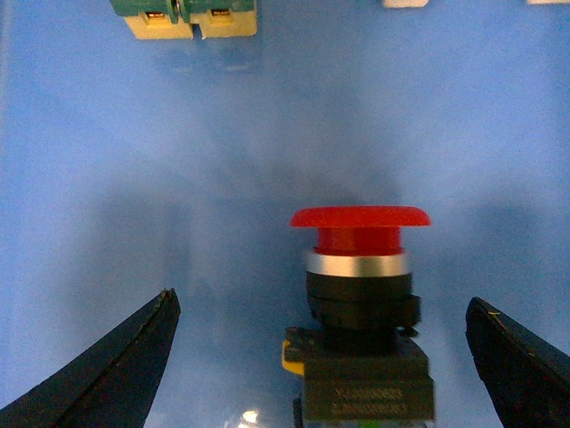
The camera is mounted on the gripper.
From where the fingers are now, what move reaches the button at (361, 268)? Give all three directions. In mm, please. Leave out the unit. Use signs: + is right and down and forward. 11, -12, -4
